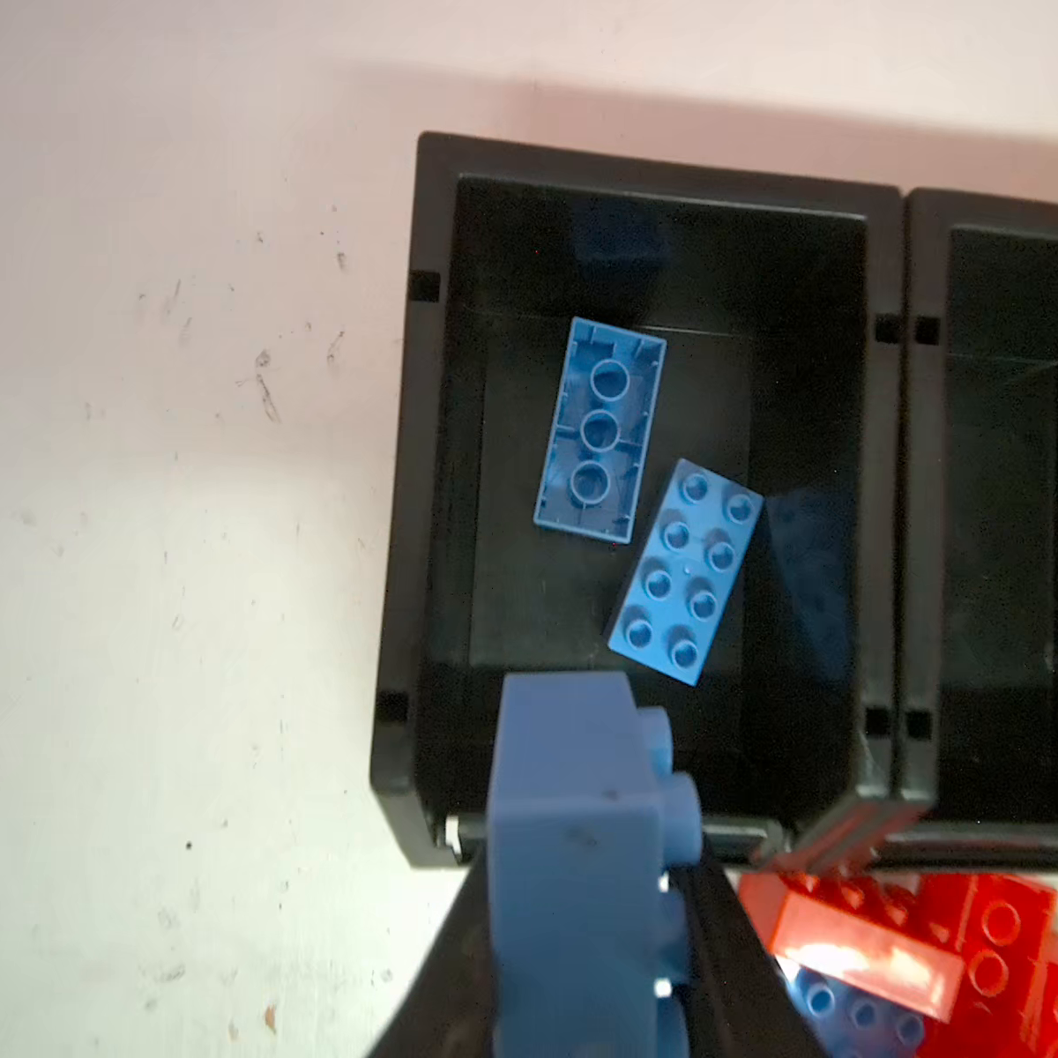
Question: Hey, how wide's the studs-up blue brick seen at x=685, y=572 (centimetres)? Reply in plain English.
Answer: Measured across, the studs-up blue brick seen at x=685, y=572 comes to 3.2 cm.

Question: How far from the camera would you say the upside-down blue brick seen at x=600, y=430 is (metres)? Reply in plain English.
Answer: In camera coordinates, the upside-down blue brick seen at x=600, y=430 has a depth of 0.198 m.

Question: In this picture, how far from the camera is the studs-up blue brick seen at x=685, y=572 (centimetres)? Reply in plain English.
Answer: The range from the camera to the studs-up blue brick seen at x=685, y=572 is 19.5 cm.

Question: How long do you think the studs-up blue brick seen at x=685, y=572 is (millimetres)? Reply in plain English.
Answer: The length of the studs-up blue brick seen at x=685, y=572 is about 64 mm.

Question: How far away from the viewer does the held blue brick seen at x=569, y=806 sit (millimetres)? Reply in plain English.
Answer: From the lens, the held blue brick seen at x=569, y=806 is about 71 mm away.

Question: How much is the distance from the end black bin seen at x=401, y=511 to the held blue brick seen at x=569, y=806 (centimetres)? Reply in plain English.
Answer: The end black bin seen at x=401, y=511 and the held blue brick seen at x=569, y=806 sit about 8.3 cm from each other.

